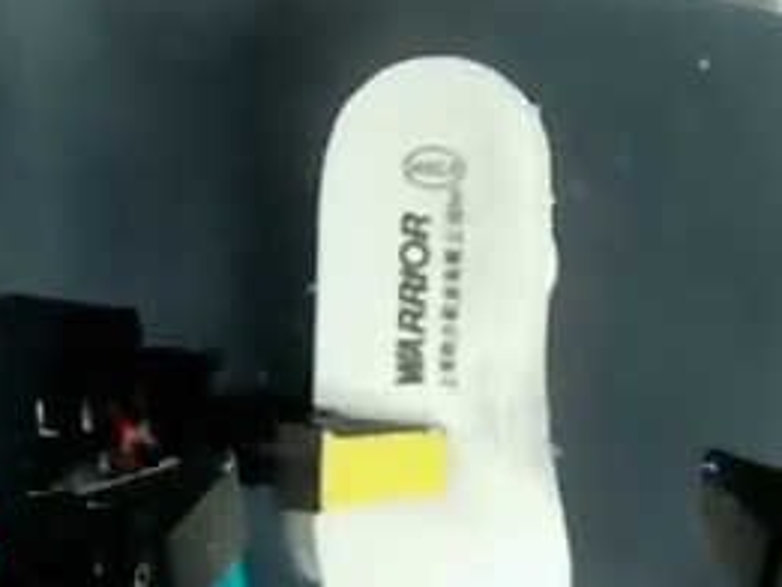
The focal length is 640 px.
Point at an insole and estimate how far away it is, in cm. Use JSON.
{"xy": [432, 381], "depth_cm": 18.4}
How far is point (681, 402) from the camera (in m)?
0.342
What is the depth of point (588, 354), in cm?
34.6
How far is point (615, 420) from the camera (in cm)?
35.1
